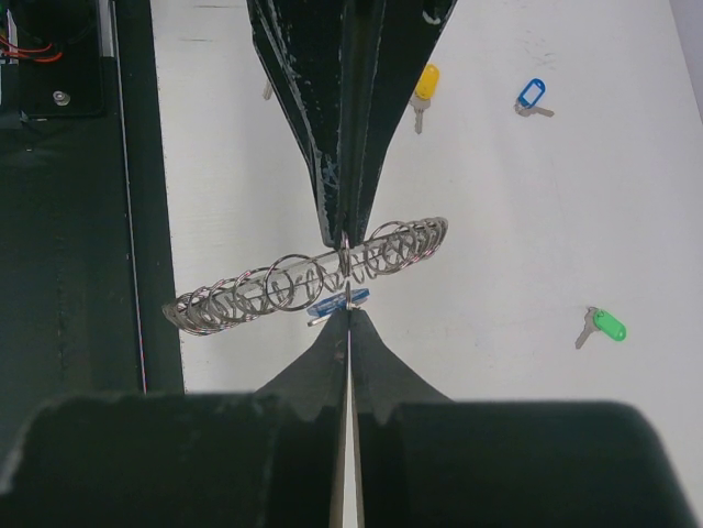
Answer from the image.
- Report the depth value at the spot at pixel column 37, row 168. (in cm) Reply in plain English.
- It's 39.3cm away.
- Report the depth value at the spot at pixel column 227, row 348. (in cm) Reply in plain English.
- It's 40.9cm away.
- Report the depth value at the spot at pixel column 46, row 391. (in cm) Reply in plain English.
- It's 36.7cm away.
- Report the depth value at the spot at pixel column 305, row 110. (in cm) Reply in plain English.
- It's 10.9cm away.
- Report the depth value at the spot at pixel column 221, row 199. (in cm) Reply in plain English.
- It's 43.0cm away.
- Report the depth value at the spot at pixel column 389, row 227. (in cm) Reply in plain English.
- It's 46.2cm away.
